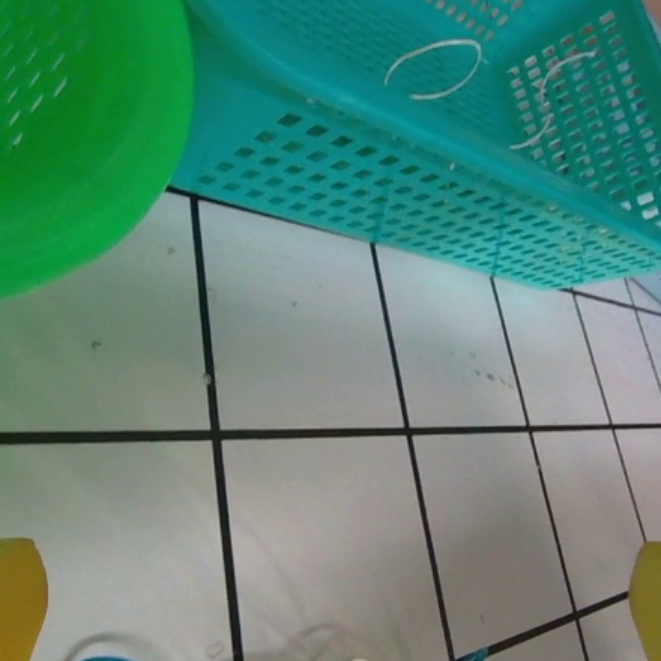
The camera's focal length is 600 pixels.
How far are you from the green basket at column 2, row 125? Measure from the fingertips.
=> 14.8 cm.
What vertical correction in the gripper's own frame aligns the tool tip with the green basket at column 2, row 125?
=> Up: 5.7 cm.
